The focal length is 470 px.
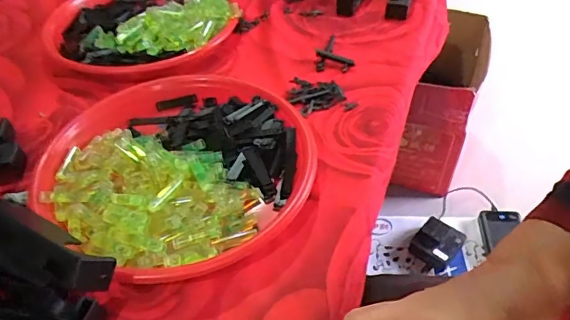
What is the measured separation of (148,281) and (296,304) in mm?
114

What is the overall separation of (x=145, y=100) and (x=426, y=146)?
2.287 feet

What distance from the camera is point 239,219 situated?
41.1 centimetres

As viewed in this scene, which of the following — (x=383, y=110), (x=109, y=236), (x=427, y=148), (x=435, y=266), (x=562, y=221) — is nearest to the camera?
(x=562, y=221)

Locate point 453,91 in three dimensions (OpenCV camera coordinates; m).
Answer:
(0.322, -0.132, 0.900)

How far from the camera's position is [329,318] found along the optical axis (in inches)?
14.05

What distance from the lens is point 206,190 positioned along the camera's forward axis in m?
0.419

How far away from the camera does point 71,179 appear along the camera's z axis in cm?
43.8

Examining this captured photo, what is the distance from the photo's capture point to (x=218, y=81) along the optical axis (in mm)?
519

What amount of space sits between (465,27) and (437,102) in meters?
0.317

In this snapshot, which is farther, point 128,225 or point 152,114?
point 152,114

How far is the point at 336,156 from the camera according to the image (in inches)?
18.15

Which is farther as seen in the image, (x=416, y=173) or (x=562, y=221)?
(x=416, y=173)

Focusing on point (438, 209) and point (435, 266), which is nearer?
point (435, 266)

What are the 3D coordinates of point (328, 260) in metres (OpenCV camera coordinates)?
(0.036, 0.083, 0.390)

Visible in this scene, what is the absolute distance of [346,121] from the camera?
1.664 ft

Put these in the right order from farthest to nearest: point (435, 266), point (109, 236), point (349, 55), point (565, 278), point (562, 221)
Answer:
point (435, 266) → point (349, 55) → point (109, 236) → point (562, 221) → point (565, 278)

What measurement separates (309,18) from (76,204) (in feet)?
1.336

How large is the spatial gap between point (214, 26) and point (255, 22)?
0.265 feet

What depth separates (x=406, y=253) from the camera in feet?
2.798

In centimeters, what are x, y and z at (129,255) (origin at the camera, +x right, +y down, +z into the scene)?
(-12.2, 7.5, 36.9)

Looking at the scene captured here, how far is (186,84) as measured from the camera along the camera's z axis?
52.4cm

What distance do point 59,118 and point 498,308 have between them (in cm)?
47.5
